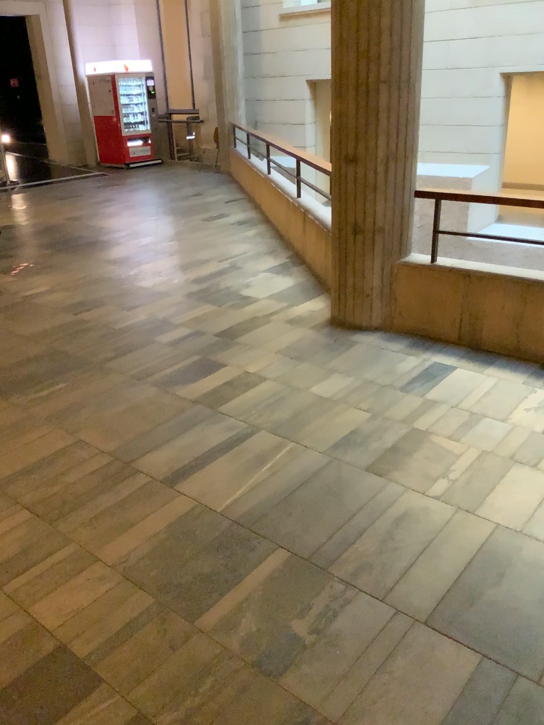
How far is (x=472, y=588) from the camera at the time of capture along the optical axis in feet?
6.91

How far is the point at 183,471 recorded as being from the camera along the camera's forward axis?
2.81m

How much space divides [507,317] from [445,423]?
1.02 meters

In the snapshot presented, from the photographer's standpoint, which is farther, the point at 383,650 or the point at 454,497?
the point at 454,497

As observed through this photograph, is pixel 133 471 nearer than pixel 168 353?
Yes

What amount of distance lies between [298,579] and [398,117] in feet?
9.41

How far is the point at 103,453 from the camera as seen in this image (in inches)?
117

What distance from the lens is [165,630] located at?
1992 mm

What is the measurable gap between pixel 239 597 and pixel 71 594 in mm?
576

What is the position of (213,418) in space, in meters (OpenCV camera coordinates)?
(-0.31, 0.29, 3.24)

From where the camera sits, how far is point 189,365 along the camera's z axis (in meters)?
3.85

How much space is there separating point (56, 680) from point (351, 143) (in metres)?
3.14

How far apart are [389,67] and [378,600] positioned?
2.94m

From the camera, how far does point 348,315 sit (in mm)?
4190

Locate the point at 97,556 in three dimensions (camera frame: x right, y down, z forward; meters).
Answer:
(-0.64, 0.72, 2.32)

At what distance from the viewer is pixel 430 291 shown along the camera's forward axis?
4.02 metres

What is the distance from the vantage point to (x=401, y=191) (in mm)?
3994

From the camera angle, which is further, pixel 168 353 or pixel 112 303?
pixel 112 303

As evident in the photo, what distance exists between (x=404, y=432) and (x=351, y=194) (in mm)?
1607

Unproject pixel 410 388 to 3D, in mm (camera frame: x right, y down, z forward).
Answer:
(759, 143, 3441)

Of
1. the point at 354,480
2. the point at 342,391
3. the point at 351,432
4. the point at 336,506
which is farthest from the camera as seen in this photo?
the point at 342,391

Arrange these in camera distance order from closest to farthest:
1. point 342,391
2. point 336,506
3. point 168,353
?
point 336,506
point 342,391
point 168,353

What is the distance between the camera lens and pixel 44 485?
8.97 feet
